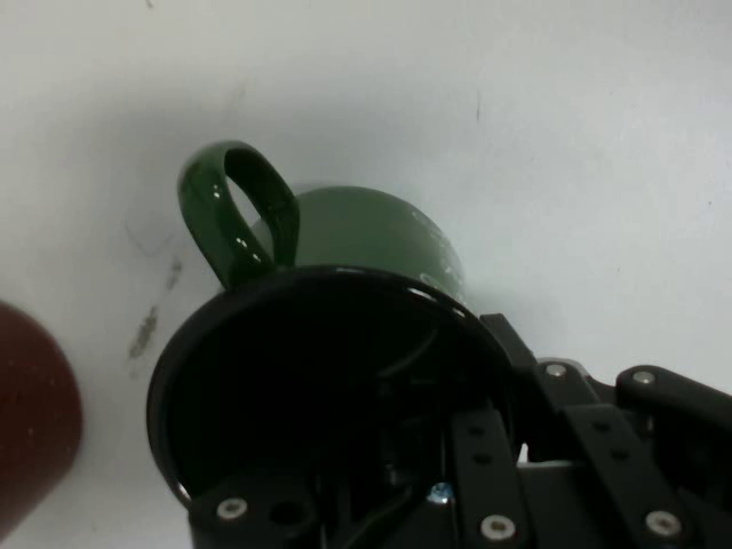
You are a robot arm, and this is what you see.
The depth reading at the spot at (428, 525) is ten centimetres.
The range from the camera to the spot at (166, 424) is sixteen centimetres.
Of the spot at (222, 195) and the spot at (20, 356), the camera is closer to the spot at (222, 195).
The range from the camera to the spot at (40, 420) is twenty-three centimetres.
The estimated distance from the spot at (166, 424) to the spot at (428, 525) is eight centimetres.
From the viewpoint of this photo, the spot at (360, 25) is twenty-three centimetres away.
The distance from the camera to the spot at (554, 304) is twenty-four centimetres.
